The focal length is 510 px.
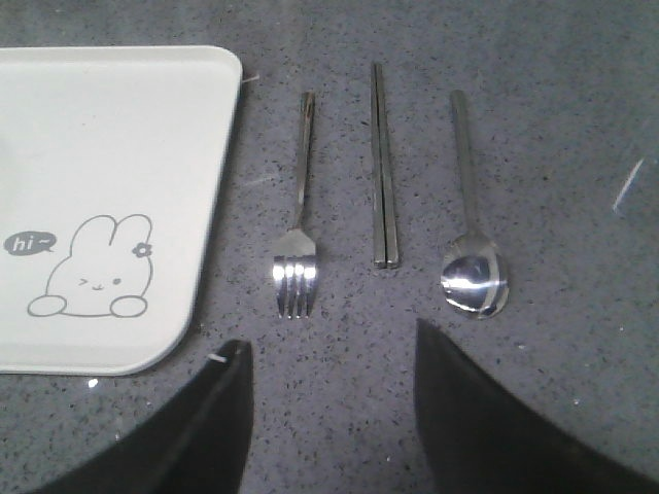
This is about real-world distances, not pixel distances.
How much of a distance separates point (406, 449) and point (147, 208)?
0.688 ft

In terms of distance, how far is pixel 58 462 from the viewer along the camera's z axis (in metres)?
0.24

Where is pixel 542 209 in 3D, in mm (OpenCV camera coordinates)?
(131, -16, 310)

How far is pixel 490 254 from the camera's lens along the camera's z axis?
29.3 centimetres

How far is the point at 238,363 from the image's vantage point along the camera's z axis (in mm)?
98

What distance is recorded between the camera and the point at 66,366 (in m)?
0.26

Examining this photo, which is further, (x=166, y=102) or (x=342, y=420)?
(x=166, y=102)

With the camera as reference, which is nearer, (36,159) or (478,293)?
(478,293)

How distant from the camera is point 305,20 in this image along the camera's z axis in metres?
0.44

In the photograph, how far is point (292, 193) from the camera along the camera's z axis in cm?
32.9

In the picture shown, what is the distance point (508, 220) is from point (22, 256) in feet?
0.96

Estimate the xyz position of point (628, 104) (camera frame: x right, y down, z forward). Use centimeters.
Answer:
(21.2, -9.2, 35.9)

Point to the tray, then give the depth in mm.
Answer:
(155,135), 363 mm

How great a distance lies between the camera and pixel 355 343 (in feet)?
0.88

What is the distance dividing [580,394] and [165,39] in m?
0.40

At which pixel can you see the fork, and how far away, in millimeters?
(297, 220), 315 millimeters

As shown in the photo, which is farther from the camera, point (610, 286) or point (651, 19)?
point (651, 19)

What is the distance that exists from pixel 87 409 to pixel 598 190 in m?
0.32

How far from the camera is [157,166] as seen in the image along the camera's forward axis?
0.35m
